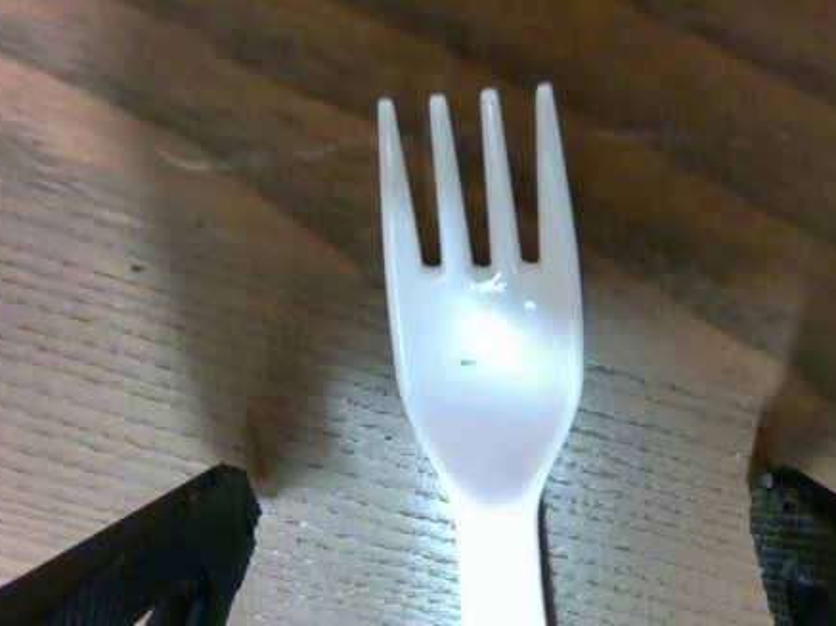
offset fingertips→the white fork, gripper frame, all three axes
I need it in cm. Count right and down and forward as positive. (-0.1, -3.2, 0.0)
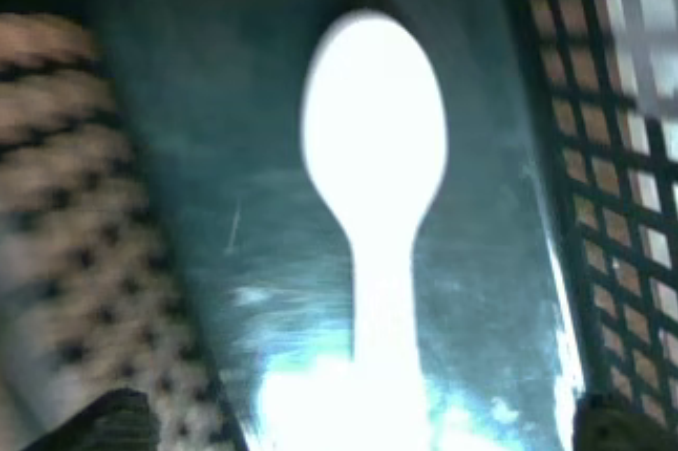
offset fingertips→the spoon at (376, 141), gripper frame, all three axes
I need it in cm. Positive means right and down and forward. (0.6, -0.5, 9.3)
